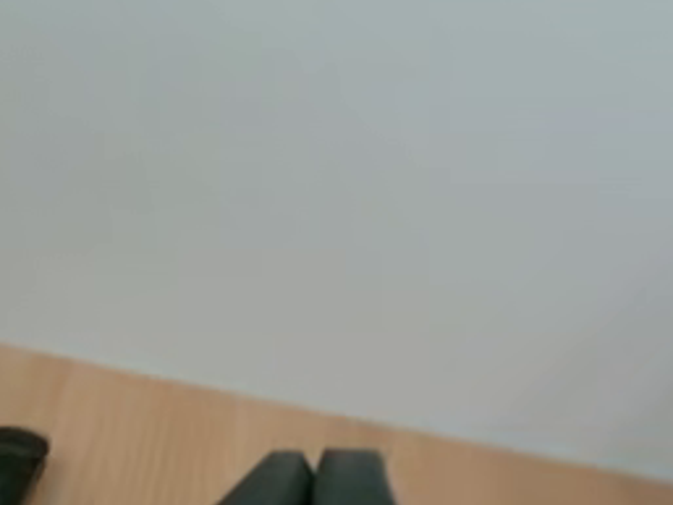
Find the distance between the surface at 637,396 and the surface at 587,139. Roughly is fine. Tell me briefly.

Somewhere around 6 inches.

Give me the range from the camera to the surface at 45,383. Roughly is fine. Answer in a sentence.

It's 20 inches away.

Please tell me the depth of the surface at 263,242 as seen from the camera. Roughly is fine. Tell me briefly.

Somewhere near 20 inches.

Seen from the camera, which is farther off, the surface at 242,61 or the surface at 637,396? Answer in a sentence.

That's the surface at 637,396.

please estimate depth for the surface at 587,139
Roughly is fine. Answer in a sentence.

It's 19 inches away.

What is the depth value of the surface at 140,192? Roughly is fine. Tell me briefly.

20 inches, roughly.

